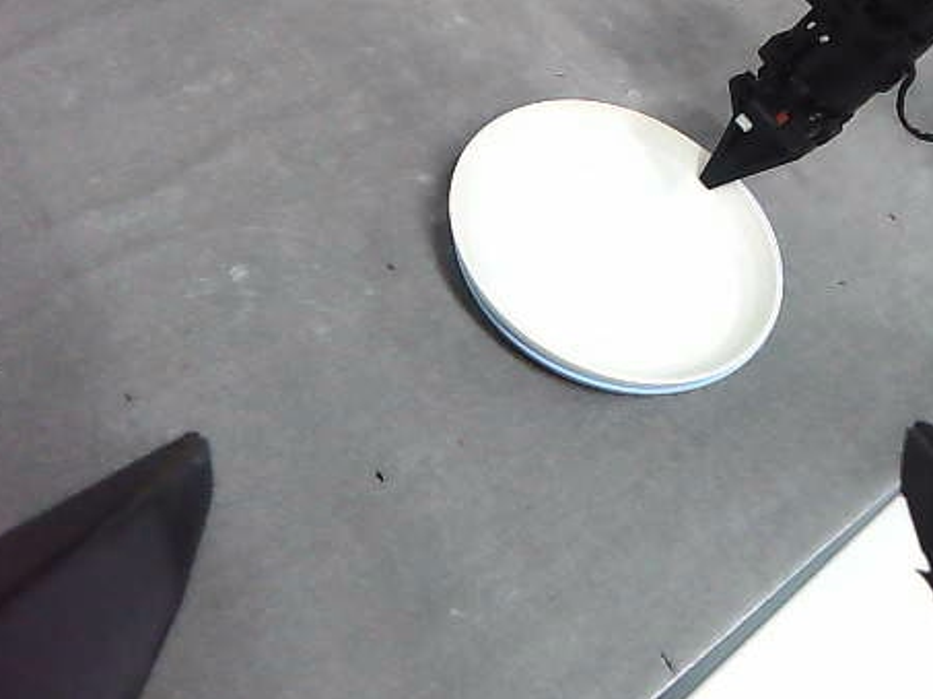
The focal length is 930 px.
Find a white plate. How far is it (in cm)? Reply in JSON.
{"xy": [635, 279], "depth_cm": 54.7}
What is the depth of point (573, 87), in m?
0.645
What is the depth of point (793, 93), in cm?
53.6
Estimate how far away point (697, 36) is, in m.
0.709
